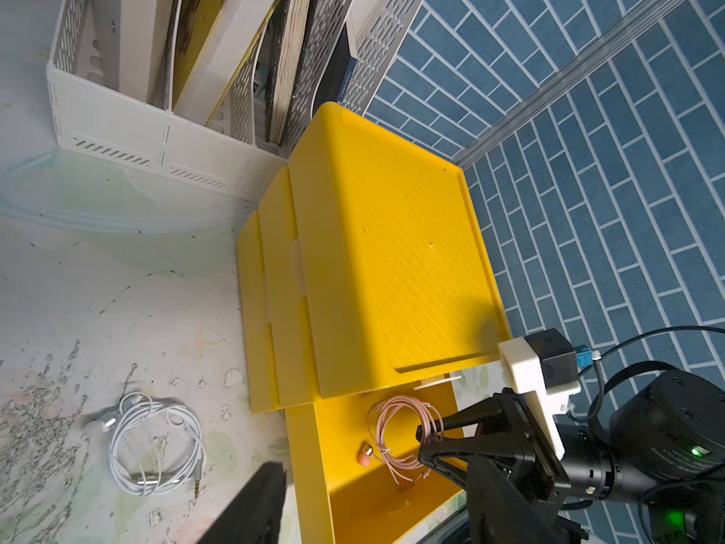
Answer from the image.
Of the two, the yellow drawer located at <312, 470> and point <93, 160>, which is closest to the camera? The yellow drawer located at <312, 470>, I think.
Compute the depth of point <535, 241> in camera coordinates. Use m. Point <535, 241> sits about 0.73 m away.
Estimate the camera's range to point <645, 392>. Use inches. Maybe 8 in.
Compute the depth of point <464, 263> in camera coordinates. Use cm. Depth: 28 cm.
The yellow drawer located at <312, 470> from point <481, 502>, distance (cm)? They're about 20 cm apart.
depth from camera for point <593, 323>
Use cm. The camera is 63 cm from point <593, 323>.
